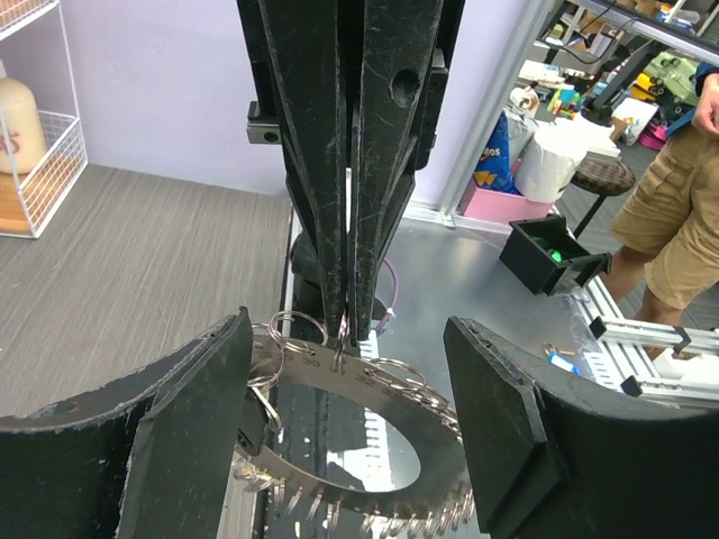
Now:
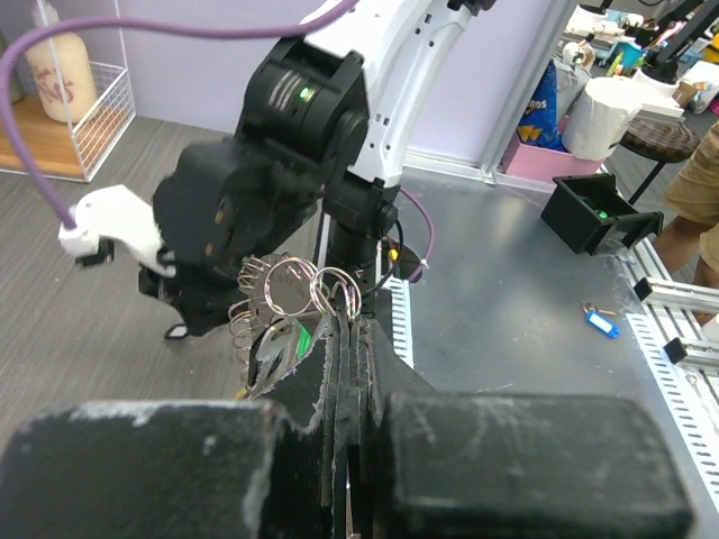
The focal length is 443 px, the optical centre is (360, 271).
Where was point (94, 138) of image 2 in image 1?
[44, 191]
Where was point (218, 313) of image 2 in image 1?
hidden
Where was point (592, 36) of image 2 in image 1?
[536, 83]
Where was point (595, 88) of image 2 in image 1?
[543, 136]
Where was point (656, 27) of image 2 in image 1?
[591, 76]
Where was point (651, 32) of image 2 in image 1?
[587, 80]
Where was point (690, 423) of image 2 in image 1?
hidden
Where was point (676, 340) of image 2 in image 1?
[632, 378]
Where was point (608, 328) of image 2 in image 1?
[569, 368]
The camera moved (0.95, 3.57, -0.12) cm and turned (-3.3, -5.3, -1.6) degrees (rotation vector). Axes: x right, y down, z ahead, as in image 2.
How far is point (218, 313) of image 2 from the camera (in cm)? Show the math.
Match in image 1: hidden, so can't triangulate
Depth by eye ≈ 41.8 cm
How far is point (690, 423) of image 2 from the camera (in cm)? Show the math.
Match in image 1: hidden, so can't triangulate
Depth by eye ≈ 54.0 cm
